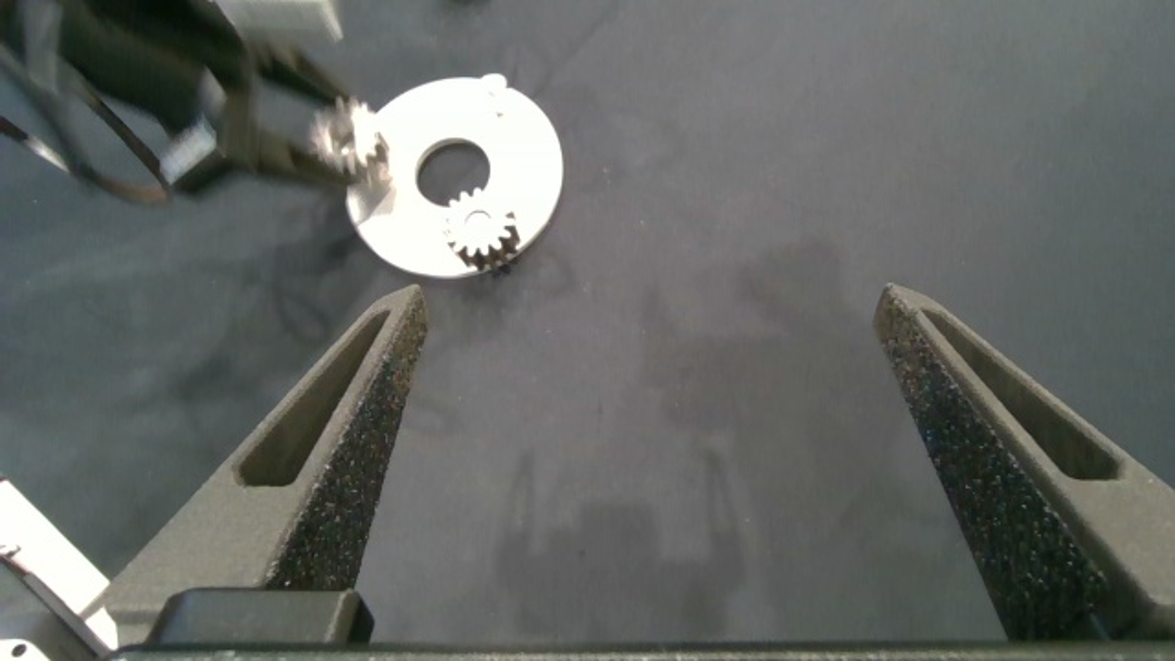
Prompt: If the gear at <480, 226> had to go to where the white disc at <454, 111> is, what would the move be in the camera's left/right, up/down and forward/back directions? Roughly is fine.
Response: Left 1 inch, up 3 inches, forward 2 inches.

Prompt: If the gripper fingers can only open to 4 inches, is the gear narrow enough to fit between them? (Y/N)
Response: Y.

